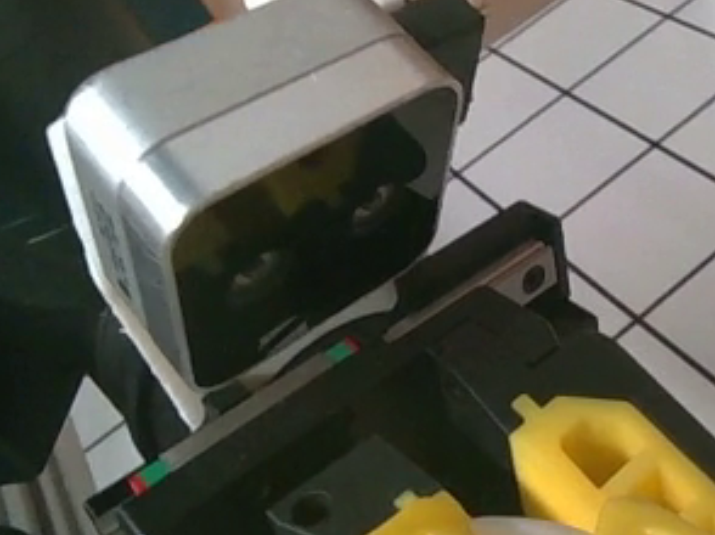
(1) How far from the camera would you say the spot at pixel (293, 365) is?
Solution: In this image, the depth of the spot at pixel (293, 365) is roughly 6.6 inches.
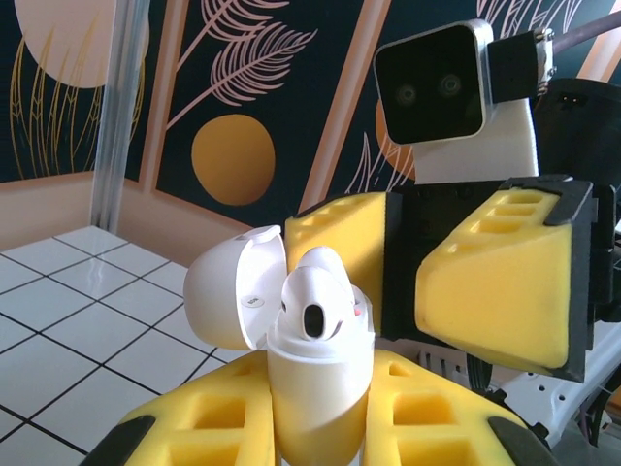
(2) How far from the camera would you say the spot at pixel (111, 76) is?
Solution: In this image, the depth of the spot at pixel (111, 76) is roughly 29.0 inches.
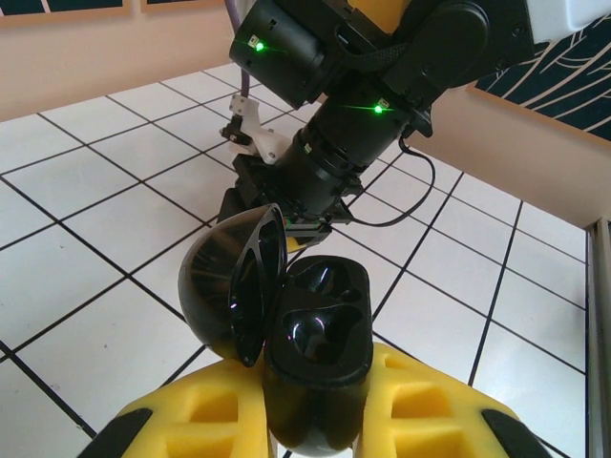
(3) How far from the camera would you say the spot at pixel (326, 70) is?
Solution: In this image, the depth of the spot at pixel (326, 70) is roughly 9.3 inches.
